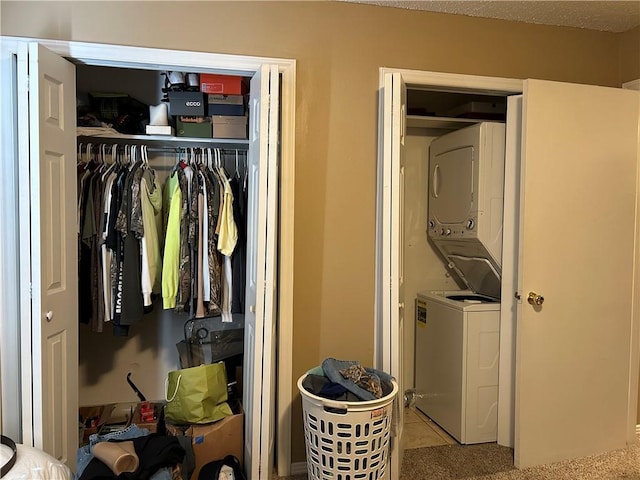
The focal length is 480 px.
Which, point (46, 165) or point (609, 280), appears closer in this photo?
point (46, 165)

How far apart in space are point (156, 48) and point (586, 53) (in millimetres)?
2362

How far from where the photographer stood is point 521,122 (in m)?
2.68

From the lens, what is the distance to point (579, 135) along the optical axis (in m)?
2.58

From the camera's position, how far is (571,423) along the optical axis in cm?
265

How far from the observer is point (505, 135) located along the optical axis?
111 inches

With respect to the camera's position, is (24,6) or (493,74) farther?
(493,74)

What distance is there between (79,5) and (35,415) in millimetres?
1770

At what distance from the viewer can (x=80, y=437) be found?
2.74m

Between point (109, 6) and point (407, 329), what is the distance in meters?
2.63

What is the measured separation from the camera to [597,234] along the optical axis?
2.64 metres

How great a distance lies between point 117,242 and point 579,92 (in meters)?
2.62

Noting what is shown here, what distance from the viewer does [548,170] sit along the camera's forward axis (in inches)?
99.7

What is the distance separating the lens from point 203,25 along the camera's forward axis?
2287 mm

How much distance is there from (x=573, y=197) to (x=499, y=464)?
149 cm

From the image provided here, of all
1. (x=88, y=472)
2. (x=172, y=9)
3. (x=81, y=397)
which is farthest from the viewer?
(x=81, y=397)

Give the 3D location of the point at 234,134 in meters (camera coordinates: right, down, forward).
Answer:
(-0.50, -0.62, 2.86)

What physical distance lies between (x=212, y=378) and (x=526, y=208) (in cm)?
189

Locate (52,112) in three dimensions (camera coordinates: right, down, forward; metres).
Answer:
(-1.15, -0.55, 2.08)

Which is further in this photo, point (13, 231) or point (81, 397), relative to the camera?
point (81, 397)

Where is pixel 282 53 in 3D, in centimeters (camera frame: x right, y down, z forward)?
(-18, -92, 238)

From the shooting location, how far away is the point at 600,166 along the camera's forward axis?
2.62 metres

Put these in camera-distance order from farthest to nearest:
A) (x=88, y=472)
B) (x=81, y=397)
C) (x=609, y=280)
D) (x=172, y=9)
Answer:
(x=81, y=397)
(x=609, y=280)
(x=172, y=9)
(x=88, y=472)
